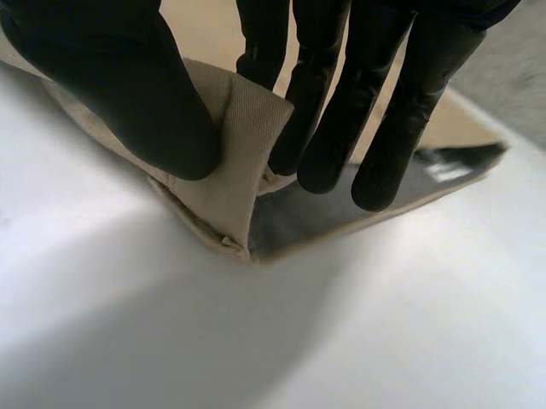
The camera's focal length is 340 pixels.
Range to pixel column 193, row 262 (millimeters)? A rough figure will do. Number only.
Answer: 130
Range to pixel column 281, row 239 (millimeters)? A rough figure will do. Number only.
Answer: 158
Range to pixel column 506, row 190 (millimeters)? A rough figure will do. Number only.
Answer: 333
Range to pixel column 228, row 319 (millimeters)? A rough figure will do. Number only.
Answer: 120
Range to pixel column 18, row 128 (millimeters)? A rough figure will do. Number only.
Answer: 145
